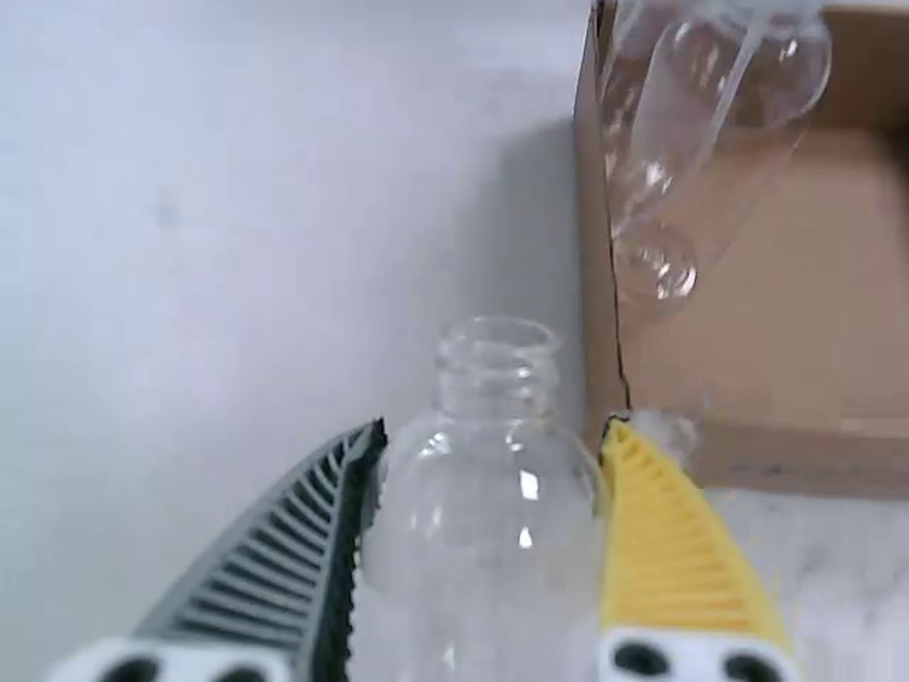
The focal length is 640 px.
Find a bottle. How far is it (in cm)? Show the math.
Position in the image: (485, 540)
Opposite edges: (371, 496), (603, 509)
Size in the image = √((603 - 371)² + (509 - 496)²) = 232 px
Actual size ≈ 4.1 cm
Distance = focal length × actual size / size in the image = 640 × 4.1 / 232 = 11.3 cm
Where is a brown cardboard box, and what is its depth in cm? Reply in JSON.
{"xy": [790, 334], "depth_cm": 21.1}
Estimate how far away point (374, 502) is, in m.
0.113
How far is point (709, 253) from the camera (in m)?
0.227
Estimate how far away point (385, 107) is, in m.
0.266
